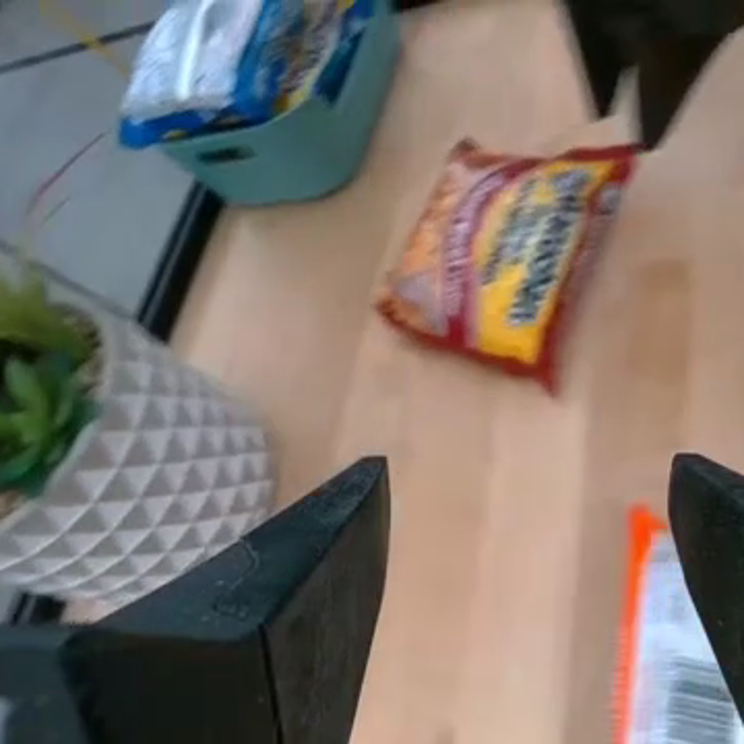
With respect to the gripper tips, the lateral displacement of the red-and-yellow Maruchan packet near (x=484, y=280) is 0.6 cm left.
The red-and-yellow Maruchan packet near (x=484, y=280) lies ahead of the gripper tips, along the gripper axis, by 23.9 cm.
